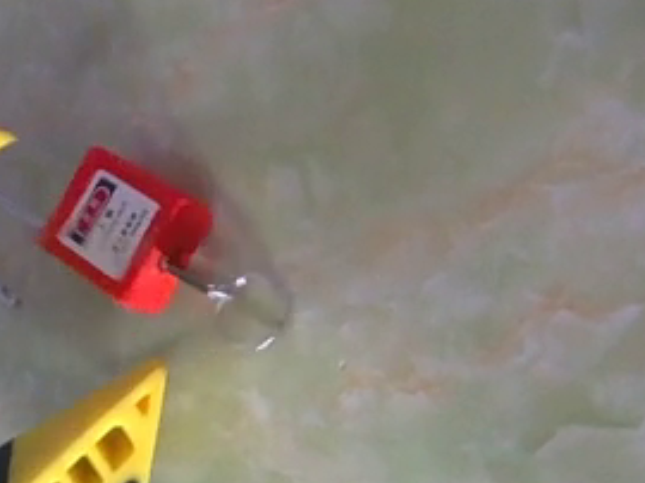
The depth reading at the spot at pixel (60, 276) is 13.2 inches.
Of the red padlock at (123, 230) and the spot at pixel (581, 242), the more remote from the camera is the red padlock at (123, 230).
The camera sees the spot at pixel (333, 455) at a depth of 10.7 inches.
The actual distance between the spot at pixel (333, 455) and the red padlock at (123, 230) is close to 3.7 inches.
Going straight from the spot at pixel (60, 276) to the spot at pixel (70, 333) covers 0.8 inches.
